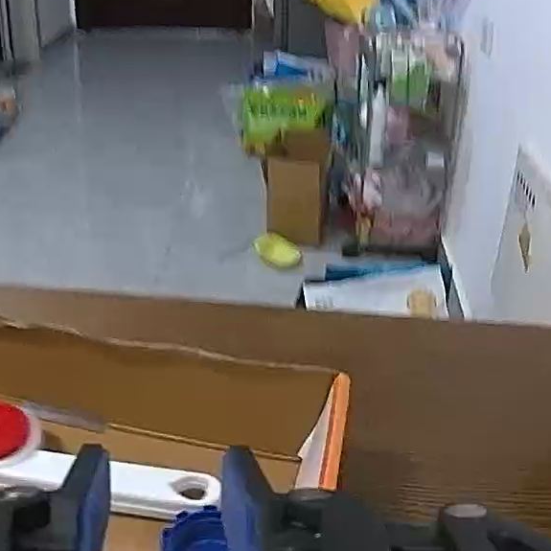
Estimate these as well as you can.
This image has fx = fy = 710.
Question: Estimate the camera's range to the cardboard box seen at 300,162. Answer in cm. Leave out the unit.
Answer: 198.6

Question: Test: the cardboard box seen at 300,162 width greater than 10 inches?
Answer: No

